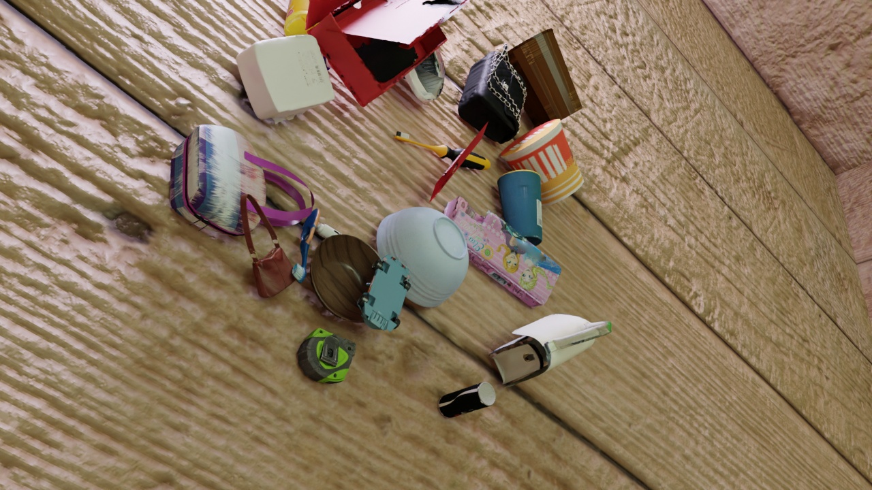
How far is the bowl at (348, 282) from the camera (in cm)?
80.3
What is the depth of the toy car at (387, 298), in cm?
79.3
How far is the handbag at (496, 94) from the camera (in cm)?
115.8
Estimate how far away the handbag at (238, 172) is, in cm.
75.2
